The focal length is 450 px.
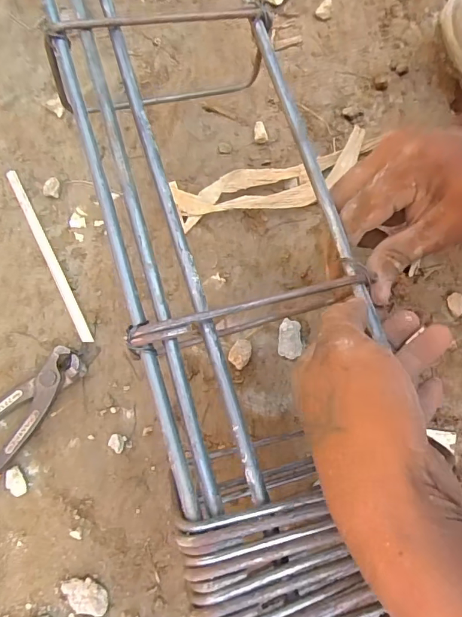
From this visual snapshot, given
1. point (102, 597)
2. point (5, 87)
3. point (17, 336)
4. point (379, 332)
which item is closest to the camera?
point (379, 332)

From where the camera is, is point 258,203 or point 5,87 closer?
point 258,203

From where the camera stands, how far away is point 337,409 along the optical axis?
0.173 m

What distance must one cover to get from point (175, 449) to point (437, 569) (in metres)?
0.119

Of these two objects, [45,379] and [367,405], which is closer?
[367,405]

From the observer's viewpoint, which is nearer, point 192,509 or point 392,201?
point 192,509

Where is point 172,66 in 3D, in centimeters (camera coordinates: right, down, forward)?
(-5.7, -23.5, 43.7)

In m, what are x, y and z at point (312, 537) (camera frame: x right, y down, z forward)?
(0.037, 0.105, 0.205)

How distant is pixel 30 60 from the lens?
1.445 ft

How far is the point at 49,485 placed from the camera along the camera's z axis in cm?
34.3

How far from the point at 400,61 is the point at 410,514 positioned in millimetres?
432

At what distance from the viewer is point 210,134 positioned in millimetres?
412

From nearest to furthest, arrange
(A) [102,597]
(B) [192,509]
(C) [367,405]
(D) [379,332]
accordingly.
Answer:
(C) [367,405], (B) [192,509], (D) [379,332], (A) [102,597]

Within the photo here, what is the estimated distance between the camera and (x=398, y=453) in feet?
0.522

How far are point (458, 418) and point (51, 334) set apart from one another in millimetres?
339

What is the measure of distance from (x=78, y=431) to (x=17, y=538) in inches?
3.47

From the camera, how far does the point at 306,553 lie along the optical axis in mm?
203

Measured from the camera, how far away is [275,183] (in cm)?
39.5

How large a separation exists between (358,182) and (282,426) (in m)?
0.187

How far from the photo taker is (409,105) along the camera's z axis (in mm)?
420

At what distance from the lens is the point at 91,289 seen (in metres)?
0.386

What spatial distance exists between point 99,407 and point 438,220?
276 millimetres

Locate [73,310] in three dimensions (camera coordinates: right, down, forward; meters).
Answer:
(-0.131, 0.002, 0.372)
